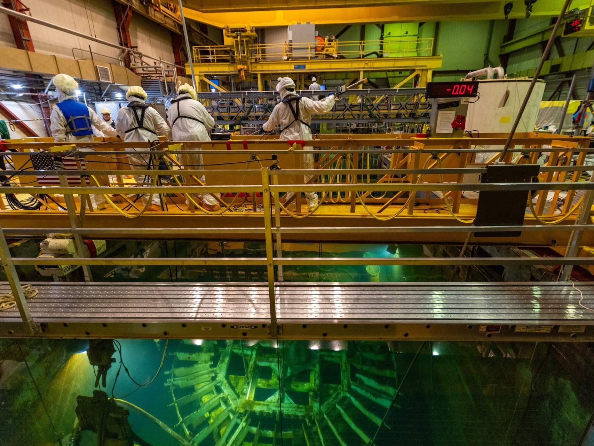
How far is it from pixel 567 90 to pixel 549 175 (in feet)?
53.9

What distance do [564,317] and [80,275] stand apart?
6.07 meters

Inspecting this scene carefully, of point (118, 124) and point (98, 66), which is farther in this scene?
point (98, 66)

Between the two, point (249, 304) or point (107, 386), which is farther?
point (107, 386)

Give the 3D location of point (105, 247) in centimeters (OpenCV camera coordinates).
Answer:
(-291, 37, 429)

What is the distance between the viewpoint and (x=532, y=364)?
136 inches

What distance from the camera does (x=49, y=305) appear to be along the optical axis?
2434 mm

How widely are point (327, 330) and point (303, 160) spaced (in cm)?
322

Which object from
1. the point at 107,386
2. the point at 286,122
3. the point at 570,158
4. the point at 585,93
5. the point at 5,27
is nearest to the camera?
the point at 107,386

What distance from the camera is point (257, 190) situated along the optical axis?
78.7 inches

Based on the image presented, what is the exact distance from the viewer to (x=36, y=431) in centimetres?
268

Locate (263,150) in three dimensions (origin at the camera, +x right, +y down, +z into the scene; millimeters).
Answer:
(-474, -1007, 4015)

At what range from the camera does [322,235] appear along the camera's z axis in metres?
4.00

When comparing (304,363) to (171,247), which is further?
(171,247)

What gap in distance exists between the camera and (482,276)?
493cm

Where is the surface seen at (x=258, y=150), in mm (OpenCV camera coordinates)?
(-504, -917, 3668)

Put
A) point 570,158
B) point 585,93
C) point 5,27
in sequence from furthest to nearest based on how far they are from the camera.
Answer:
point 585,93
point 5,27
point 570,158

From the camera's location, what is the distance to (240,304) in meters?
2.44

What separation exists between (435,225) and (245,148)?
301 cm

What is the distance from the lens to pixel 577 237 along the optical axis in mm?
2826

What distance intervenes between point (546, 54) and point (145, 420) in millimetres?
4163

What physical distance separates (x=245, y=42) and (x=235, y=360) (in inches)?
535

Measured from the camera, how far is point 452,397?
3140 millimetres
